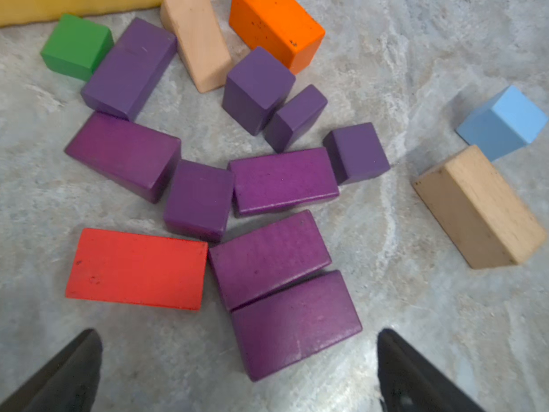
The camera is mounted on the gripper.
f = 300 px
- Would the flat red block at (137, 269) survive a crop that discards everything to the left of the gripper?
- no
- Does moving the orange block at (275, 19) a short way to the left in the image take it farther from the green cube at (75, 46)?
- no
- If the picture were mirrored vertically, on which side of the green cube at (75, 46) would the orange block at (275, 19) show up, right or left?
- right
